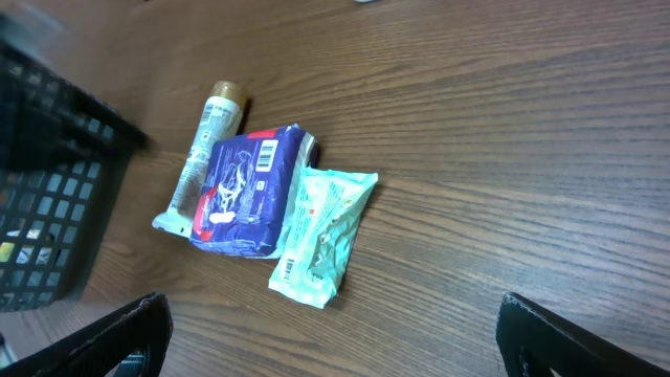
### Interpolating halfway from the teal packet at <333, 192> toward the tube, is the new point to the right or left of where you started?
left

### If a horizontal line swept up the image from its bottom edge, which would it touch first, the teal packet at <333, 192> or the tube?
the teal packet

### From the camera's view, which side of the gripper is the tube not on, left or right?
right

